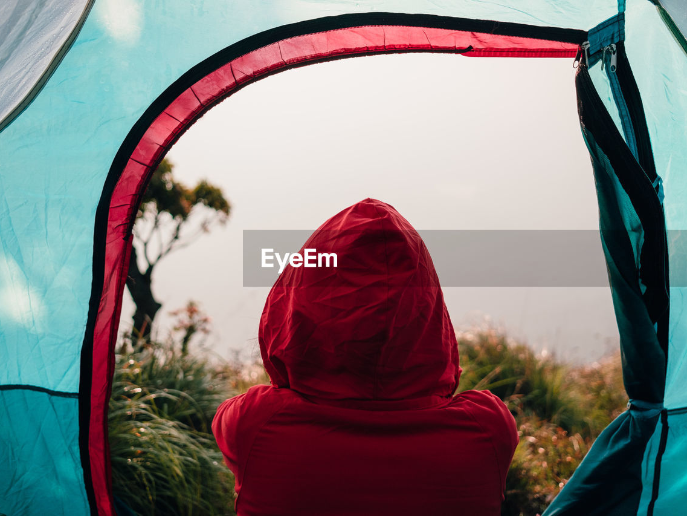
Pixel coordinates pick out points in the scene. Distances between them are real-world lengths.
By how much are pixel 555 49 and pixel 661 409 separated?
129 centimetres

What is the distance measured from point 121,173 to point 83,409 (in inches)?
34.1

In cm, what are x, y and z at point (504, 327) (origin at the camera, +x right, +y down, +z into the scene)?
(143, 62, 407)

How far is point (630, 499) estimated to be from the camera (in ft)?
4.95

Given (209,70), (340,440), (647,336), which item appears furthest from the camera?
(209,70)

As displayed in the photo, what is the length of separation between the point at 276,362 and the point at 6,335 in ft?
3.69

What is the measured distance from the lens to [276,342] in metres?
1.13

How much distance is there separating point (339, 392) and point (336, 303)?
0.69 ft

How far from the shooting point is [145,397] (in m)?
2.54

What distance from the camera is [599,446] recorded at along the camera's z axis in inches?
62.2

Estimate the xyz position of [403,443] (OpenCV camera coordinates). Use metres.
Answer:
(0.14, 0.42, 1.04)

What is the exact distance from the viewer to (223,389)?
316cm

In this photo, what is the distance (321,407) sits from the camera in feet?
3.51

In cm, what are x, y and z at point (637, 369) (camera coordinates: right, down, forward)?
(94, 36, 146)

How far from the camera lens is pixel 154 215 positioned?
382cm

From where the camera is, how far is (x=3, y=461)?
163cm

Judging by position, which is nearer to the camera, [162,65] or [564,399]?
[162,65]

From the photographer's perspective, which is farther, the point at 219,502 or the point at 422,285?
the point at 219,502

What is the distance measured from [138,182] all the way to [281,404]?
43.0 inches

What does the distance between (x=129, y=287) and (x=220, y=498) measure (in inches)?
76.7

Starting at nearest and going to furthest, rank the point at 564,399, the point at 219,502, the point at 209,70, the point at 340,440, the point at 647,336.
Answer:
the point at 340,440 → the point at 647,336 → the point at 209,70 → the point at 219,502 → the point at 564,399

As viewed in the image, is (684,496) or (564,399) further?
(564,399)

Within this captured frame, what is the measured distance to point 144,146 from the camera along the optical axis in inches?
68.0
